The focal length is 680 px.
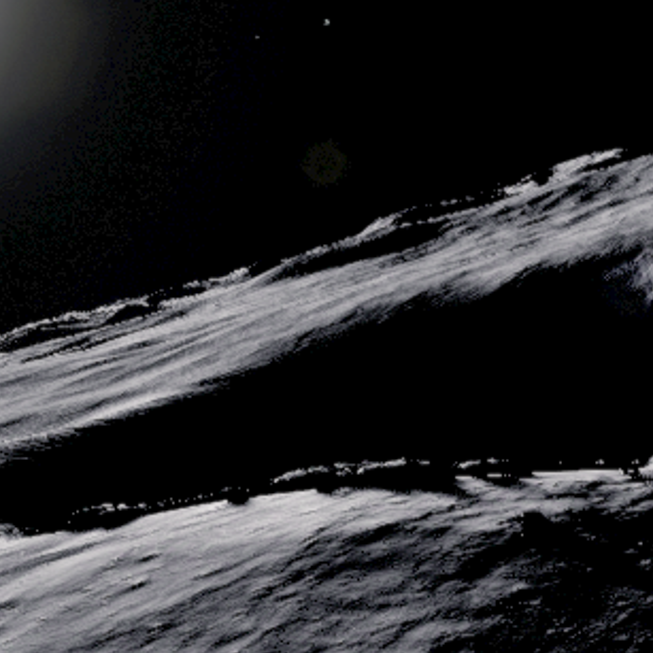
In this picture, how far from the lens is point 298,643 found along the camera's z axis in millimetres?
13383

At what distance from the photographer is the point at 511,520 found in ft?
54.0

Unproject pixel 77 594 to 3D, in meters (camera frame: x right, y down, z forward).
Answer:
(-5.38, 5.90, 18.23)

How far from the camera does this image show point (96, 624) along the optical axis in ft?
53.8

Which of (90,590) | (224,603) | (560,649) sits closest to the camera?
(560,649)

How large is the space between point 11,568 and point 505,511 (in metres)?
13.8

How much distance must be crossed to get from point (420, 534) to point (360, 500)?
11.3ft

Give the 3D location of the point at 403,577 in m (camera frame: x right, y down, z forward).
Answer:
(1.73, 4.99, 14.80)

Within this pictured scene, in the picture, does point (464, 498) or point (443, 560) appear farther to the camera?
point (464, 498)

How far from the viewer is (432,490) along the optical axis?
1953 cm

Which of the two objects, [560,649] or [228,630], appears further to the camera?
[228,630]

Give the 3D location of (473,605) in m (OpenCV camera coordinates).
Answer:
(2.86, 5.07, 13.31)

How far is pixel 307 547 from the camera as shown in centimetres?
1693

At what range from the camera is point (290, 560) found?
651 inches

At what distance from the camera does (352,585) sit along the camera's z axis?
1485cm

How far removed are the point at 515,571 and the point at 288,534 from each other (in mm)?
5981

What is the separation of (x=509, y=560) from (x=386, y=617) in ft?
9.44

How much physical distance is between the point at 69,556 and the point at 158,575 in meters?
4.74

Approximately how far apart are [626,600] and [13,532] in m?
52.5

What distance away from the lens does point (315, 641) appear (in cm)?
1334

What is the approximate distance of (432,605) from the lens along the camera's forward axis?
536 inches

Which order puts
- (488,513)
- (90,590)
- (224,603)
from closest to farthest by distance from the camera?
(224,603) < (488,513) < (90,590)
